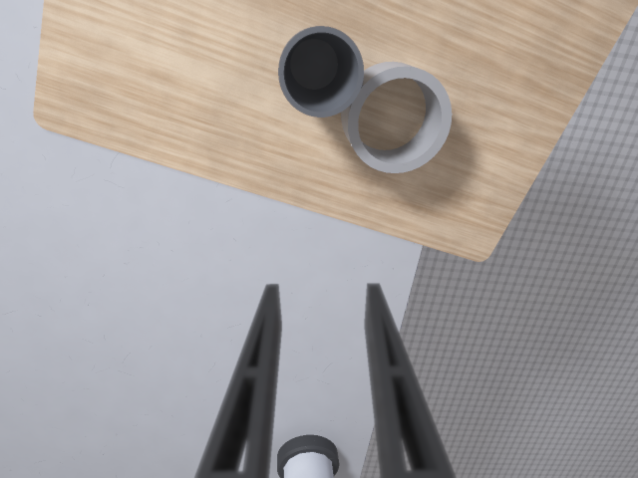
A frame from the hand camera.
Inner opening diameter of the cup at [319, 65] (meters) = 0.058 metres
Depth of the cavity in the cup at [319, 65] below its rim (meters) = 0.075 metres
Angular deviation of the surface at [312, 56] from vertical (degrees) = 90 degrees
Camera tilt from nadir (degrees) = 27 degrees
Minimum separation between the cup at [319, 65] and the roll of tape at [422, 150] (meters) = 0.007 metres
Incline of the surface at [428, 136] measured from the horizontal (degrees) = 90 degrees
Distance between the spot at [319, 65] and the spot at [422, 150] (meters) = 0.124 metres
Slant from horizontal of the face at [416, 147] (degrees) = 90 degrees
